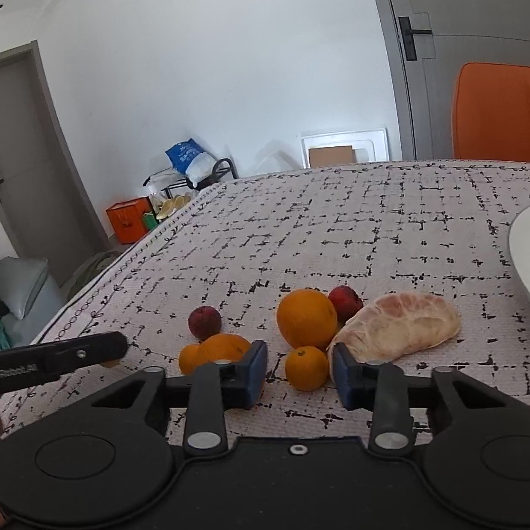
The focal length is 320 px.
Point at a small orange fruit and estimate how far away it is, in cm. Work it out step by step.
Position in the image: (307, 368)
Edge pixels: (306, 346), (306, 391)
Apparent span = 391 − 346 = 45 px
True span ≈ 2.5 cm
Depth = focal length × true span / apparent span = 320 × 2.5 / 45 = 17.8 cm
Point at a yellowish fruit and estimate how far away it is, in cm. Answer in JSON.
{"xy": [188, 355], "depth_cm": 18.7}
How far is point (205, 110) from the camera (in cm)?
171.2
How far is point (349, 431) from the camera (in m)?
0.146
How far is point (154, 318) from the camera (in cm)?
25.7
